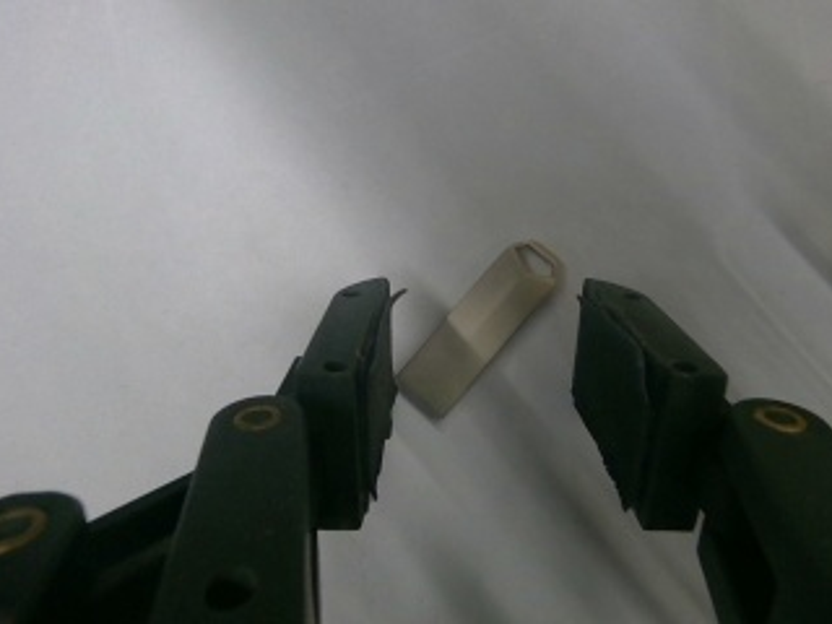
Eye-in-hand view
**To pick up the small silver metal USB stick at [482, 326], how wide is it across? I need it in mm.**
About 12 millimeters across.

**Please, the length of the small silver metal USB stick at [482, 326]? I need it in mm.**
Best guess, 41 millimeters.

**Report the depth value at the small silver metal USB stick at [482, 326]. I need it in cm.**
The depth is 11.3 centimeters.

